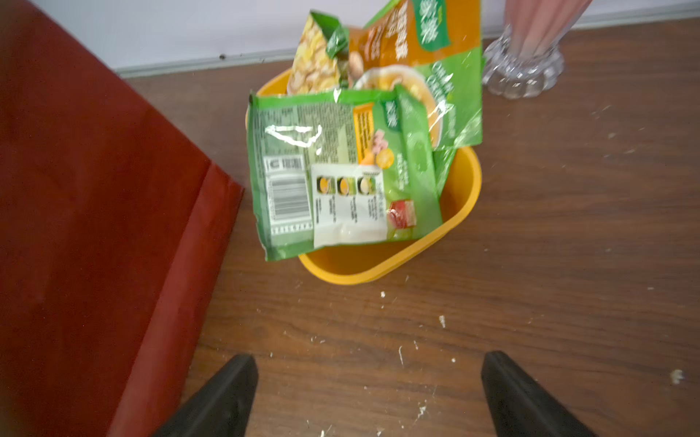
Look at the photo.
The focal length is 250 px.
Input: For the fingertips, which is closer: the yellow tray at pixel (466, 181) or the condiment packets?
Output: condiment packets
